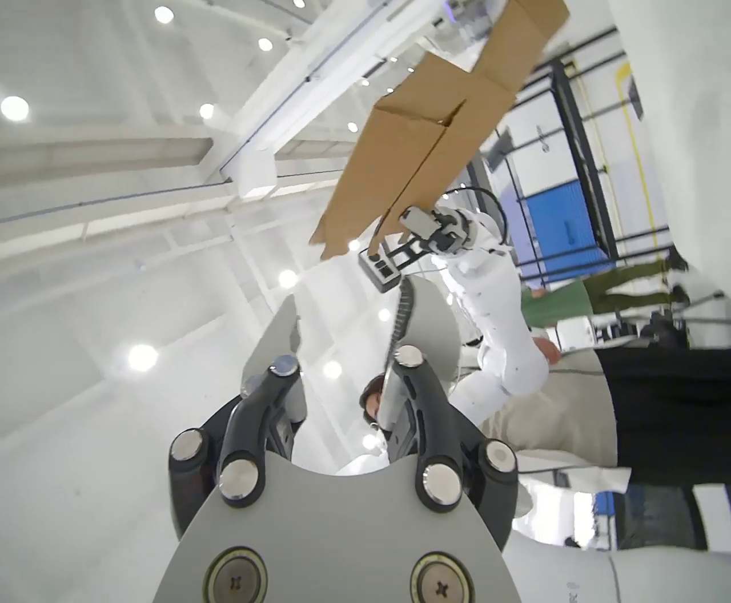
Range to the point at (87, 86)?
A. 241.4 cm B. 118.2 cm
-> A
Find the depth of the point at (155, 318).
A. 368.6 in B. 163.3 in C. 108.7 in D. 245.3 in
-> C
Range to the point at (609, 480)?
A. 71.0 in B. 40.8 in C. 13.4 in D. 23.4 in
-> D
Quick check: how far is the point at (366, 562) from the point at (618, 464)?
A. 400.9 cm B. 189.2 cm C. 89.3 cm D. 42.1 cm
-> C
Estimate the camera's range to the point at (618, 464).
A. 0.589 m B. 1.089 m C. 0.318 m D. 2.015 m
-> A
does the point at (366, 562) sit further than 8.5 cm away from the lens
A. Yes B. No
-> B
